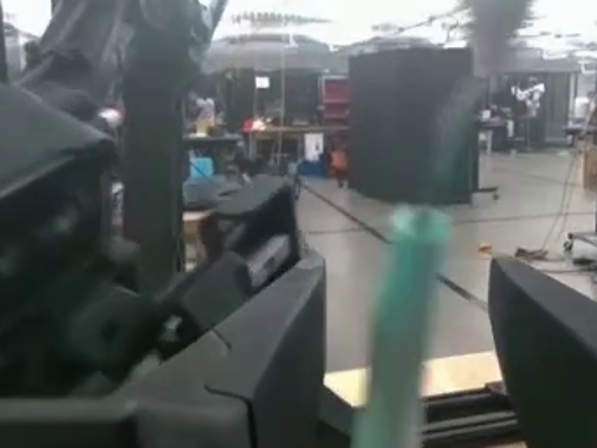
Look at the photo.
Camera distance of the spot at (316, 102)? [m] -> About 5.310 m from the camera.
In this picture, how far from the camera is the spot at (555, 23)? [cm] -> 473.7 cm from the camera.
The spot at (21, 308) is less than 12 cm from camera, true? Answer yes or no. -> No.
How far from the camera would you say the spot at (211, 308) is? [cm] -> That's 17.5 cm.
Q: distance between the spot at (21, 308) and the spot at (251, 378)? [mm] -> Estimated: 120 mm.
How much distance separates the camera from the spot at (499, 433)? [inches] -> Maybe 21.4 in.
